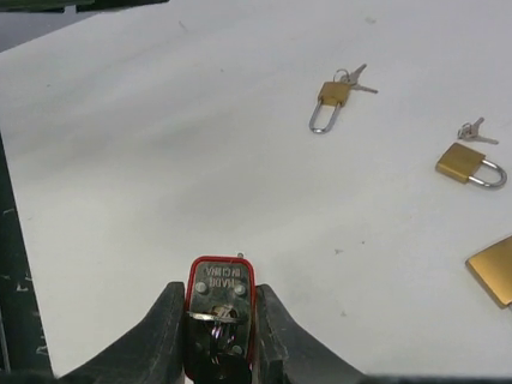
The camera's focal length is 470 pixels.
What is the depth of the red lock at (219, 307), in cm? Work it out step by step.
True size: about 2.7 cm
Endpoints: (219, 354), (221, 255)
Apparent size = sqrt((221 - 219)^2 + (354 - 255)^2) = 99 px
Distance from the camera = focal length * true size / apparent size = 470 * 2.7 / 99 = 12.8 cm
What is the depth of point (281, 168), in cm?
48.3
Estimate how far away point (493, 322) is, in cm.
35.7
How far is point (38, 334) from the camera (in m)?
0.435
